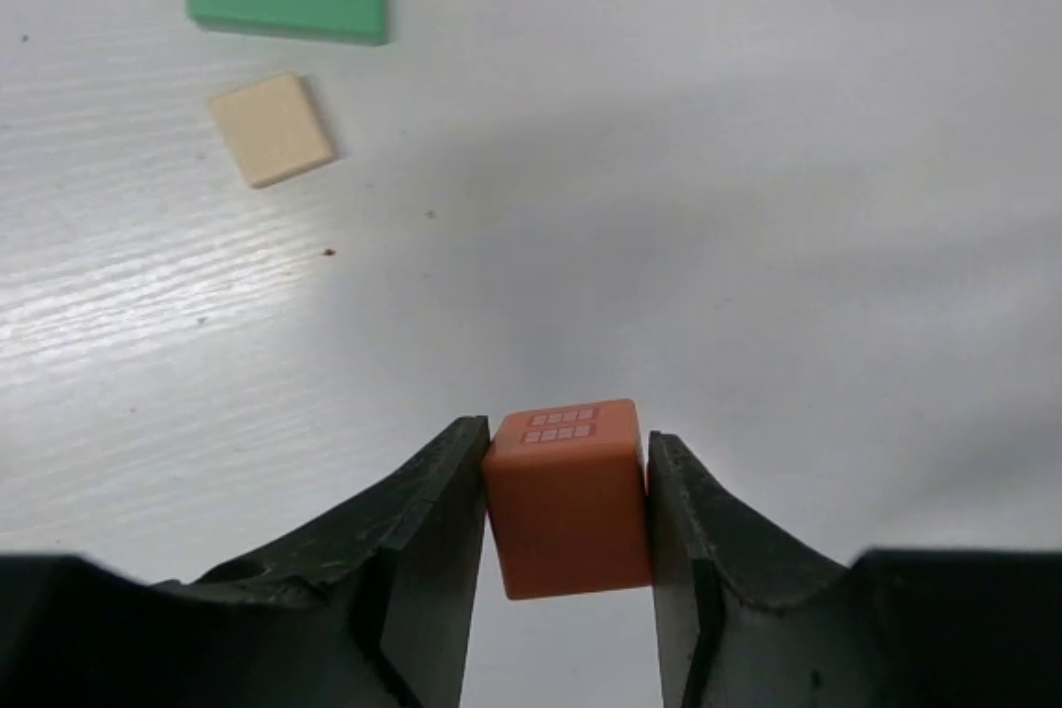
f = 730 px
Question: A person stands opposite the camera, facing it. Is 'reach left from the orange block seen at column 565, row 489' the right advice for getting the pale wood block seen at column 271, row 129?
Answer: No

Question: Mirror the photo across its vertical centre line. From the orange block seen at column 565, row 489, which way is the pale wood block seen at column 271, row 129 now, left or right?
Answer: Right

Question: If the orange block seen at column 565, row 489 and the pale wood block seen at column 271, row 129 swapped places, would the orange block seen at column 565, row 489 end up closer to the camera than it is now?
Answer: No

